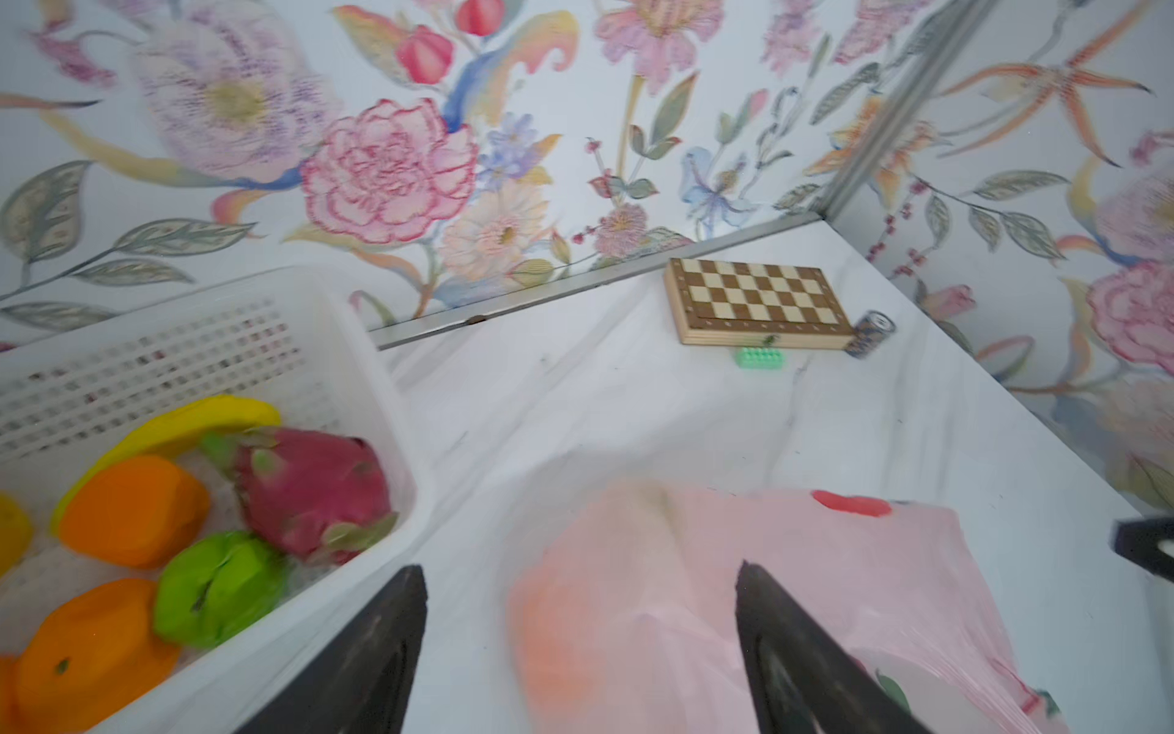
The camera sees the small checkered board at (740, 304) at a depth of 544 mm.
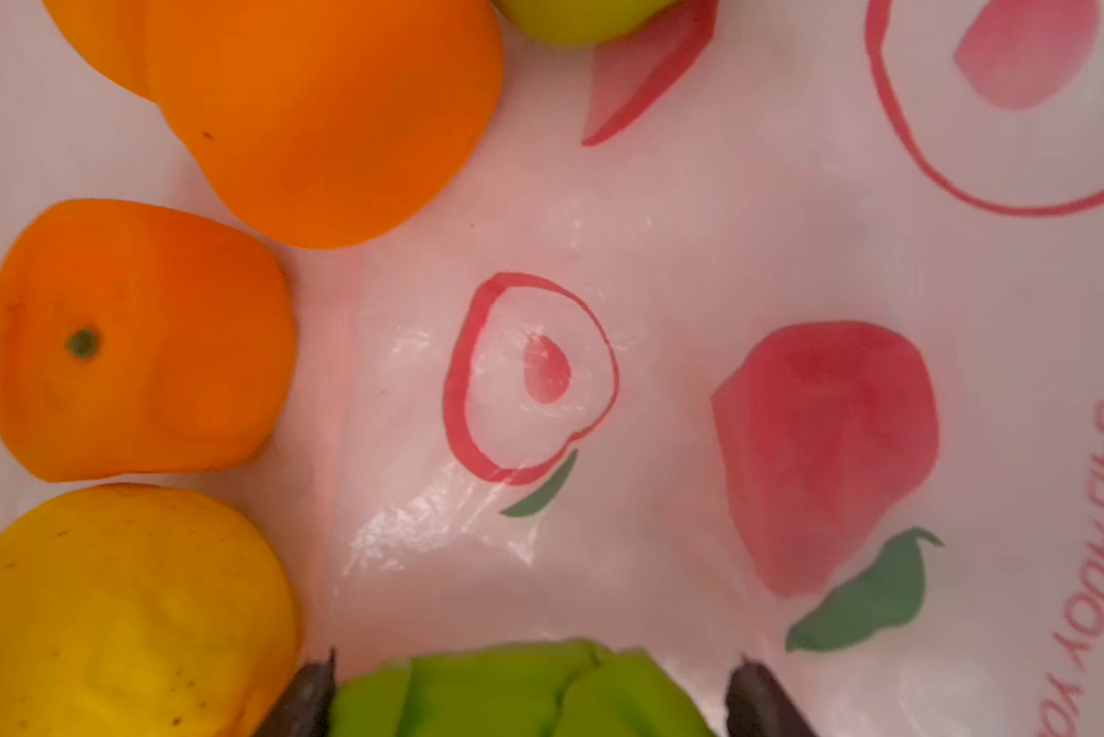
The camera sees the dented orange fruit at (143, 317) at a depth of 158 mm.
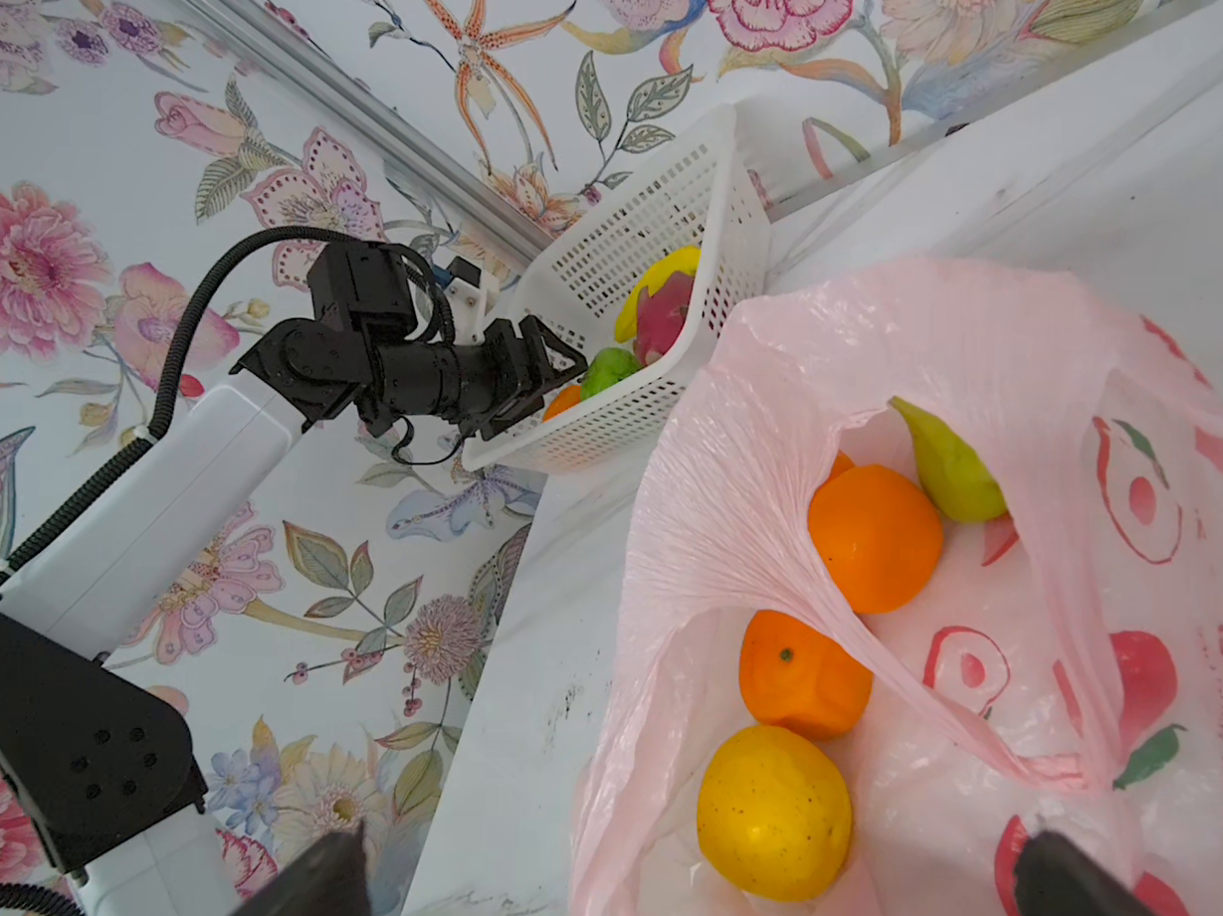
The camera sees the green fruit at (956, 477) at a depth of 338 mm.
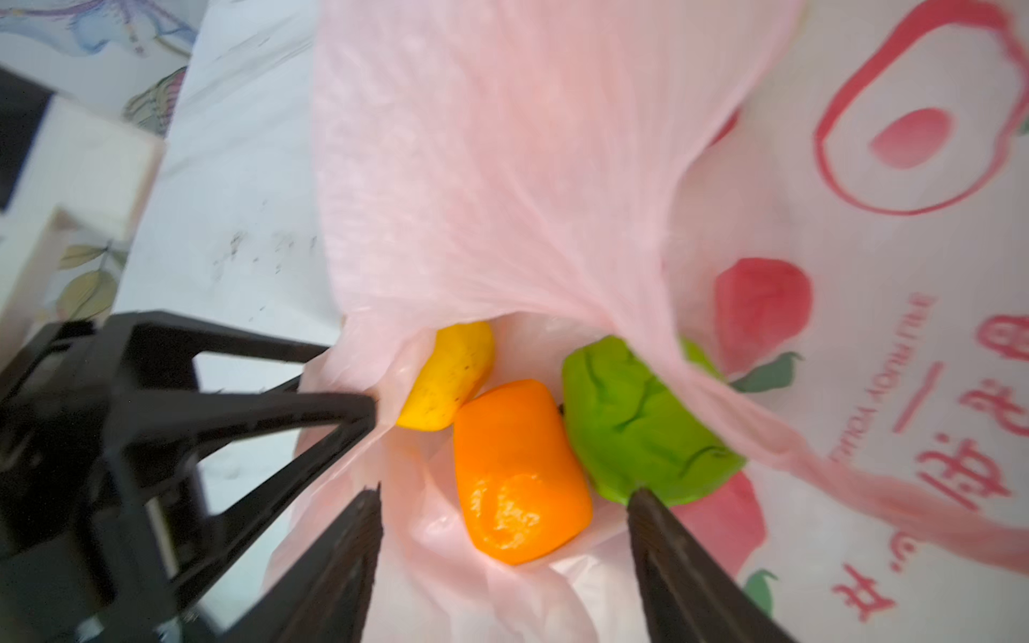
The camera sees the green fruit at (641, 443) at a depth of 125 mm.
